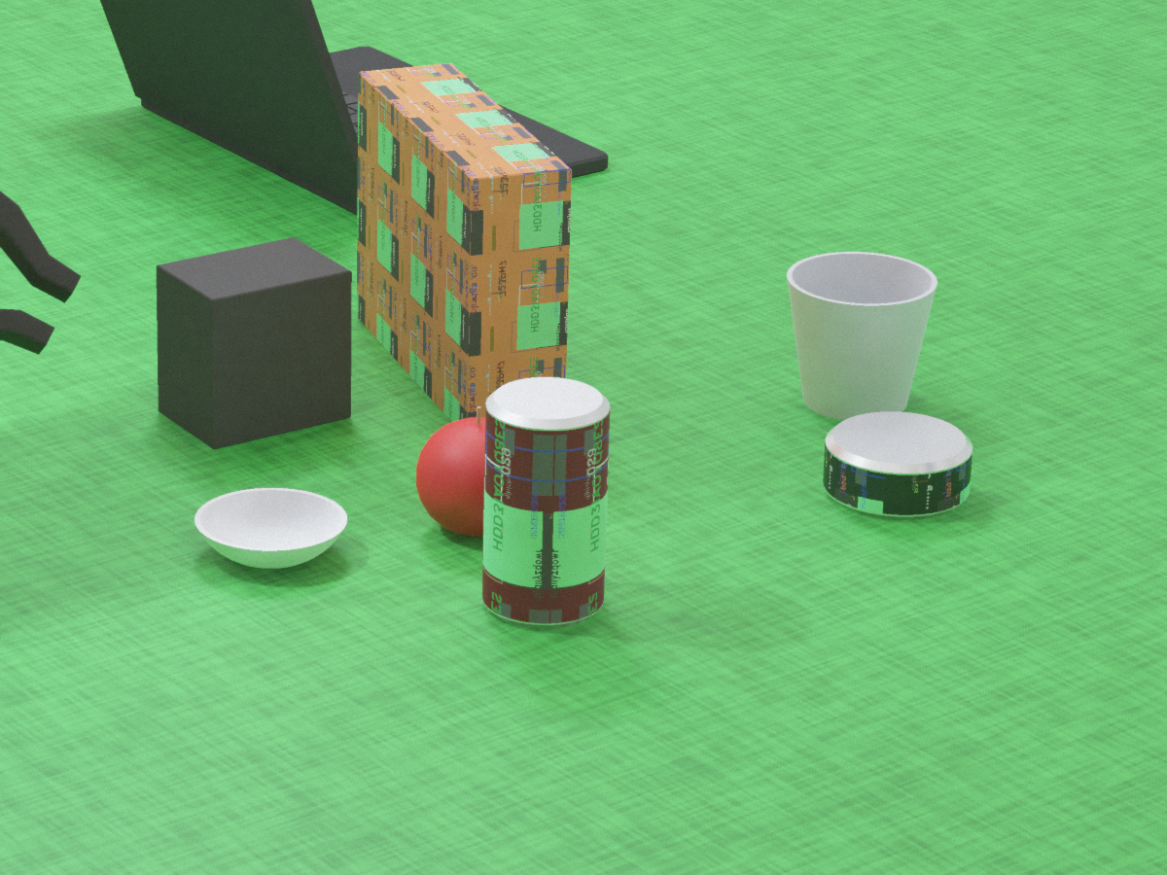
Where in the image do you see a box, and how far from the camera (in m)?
[254, 341], 2.383 m

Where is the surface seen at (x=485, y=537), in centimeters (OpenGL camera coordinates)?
(-5.2, -5.3, -218.4)

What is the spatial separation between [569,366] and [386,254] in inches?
5.23

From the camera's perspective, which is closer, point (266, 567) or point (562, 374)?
point (266, 567)

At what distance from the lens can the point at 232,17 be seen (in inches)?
108.25

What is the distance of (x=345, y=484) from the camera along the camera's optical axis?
2.352 m

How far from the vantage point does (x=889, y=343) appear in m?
2.434

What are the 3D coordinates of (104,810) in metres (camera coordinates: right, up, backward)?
(-0.233, -0.182, -1.985)

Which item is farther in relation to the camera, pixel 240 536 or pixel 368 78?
pixel 368 78

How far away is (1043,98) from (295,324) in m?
0.845

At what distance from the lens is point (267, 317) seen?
2.382 metres

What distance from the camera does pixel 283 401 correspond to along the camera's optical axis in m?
2.410

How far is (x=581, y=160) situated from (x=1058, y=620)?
74.8 cm

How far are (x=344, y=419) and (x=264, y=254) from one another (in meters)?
0.110

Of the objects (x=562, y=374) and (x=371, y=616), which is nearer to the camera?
(x=371, y=616)

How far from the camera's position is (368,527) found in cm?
229.8

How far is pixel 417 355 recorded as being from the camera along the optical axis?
2486 mm

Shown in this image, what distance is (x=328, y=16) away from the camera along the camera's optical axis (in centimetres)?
318.2
